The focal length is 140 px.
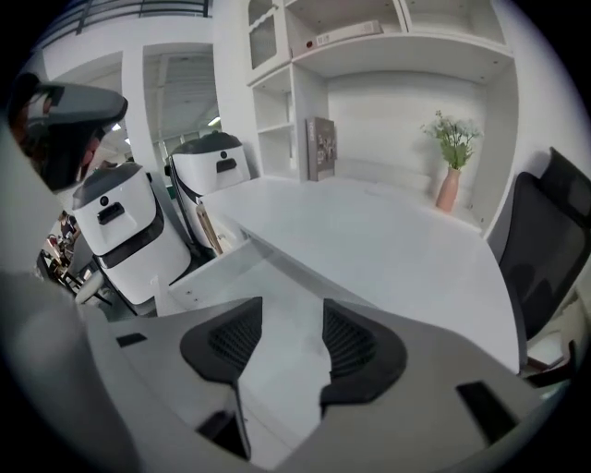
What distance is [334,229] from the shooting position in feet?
0.956

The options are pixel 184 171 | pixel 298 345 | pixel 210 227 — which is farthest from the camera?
pixel 184 171

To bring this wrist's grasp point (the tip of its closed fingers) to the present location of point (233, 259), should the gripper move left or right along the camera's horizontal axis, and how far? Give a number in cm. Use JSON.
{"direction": "left", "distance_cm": 14.6}

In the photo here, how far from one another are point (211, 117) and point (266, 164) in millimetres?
5581

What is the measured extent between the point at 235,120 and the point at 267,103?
0.689 m

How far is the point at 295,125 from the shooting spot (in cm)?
47.3

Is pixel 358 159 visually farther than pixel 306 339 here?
Yes

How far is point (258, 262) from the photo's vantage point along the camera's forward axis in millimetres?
387

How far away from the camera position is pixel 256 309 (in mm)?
83

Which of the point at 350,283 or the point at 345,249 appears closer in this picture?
the point at 350,283

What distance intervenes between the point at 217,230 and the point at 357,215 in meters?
0.586

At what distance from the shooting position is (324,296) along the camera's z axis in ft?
0.952

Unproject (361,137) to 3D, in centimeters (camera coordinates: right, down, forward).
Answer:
(30.7, -44.6, 53.8)

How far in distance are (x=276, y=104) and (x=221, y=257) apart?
0.847 metres

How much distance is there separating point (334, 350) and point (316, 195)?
445 millimetres

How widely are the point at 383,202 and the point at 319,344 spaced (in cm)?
41.7

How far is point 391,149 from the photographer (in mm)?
480

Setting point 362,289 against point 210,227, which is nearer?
point 362,289

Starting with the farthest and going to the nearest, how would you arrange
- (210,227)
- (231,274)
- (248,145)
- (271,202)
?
(248,145) > (210,227) > (271,202) > (231,274)

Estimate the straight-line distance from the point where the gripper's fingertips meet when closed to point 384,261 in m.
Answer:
0.182

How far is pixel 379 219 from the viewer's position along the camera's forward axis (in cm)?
31.4

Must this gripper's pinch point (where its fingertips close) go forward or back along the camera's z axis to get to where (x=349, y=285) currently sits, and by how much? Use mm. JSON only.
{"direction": "forward", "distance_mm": 69}

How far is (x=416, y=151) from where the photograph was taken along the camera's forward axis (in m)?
0.414

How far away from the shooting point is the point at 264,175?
0.761 meters

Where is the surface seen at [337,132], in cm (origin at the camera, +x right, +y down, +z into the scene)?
(21.1, -50.6, 59.8)

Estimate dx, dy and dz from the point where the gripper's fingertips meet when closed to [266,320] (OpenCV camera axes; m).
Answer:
(-0.052, 0.124, 0.148)

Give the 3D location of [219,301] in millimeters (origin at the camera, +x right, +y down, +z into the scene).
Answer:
(-181, 163, 289)
